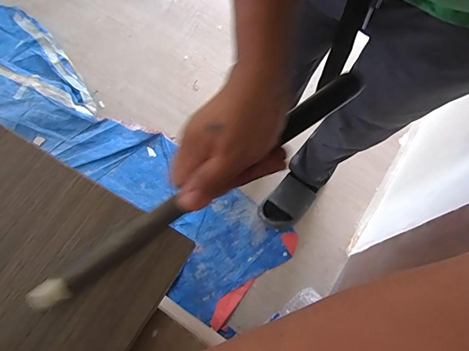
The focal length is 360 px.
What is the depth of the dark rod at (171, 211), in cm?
30.1
